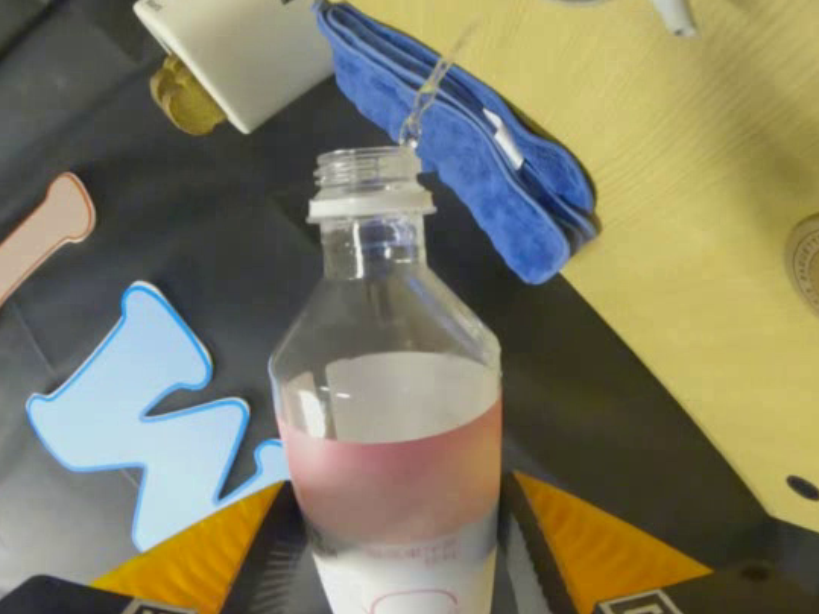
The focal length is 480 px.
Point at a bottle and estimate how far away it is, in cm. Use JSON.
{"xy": [389, 353], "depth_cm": 10.0}
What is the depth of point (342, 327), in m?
0.10
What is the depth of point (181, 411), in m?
0.50
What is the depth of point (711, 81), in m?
0.18
